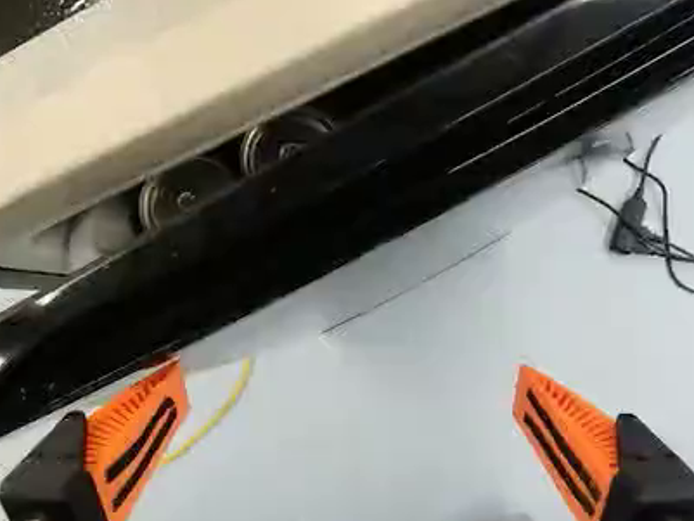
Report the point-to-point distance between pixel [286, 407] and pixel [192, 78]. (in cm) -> 87.2
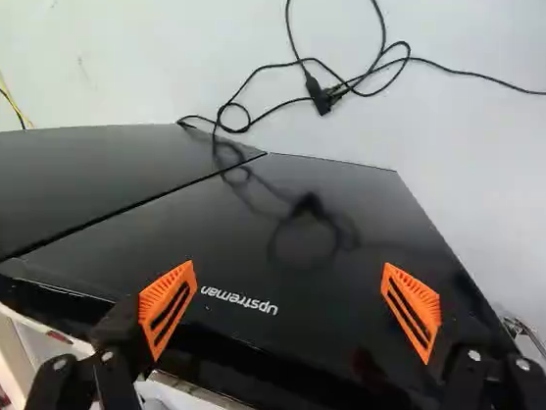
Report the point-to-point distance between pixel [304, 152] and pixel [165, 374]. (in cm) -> 81.9
